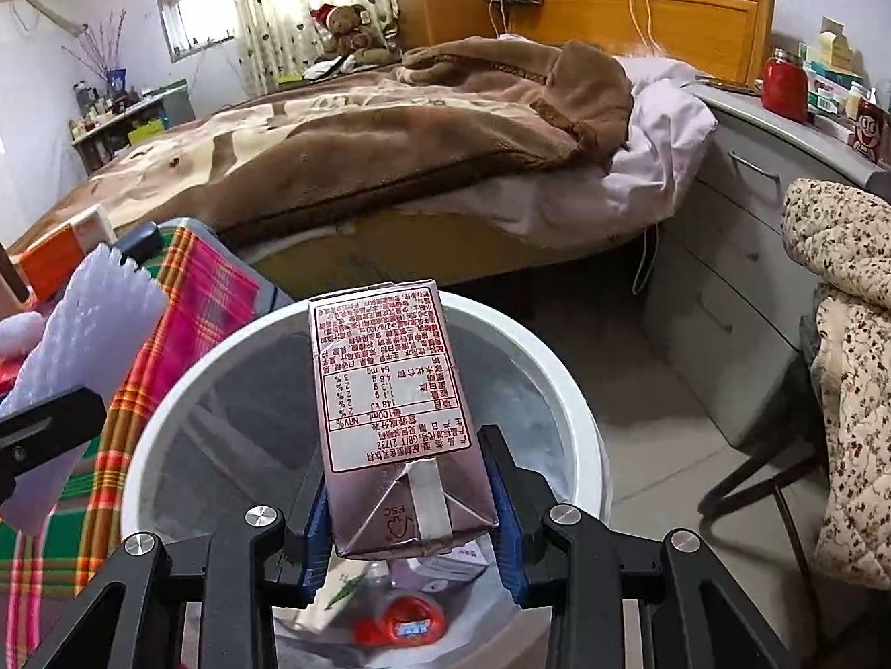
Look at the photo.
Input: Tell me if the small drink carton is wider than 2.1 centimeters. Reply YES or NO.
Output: YES
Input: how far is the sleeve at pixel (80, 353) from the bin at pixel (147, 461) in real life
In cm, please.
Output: 11.4 centimeters
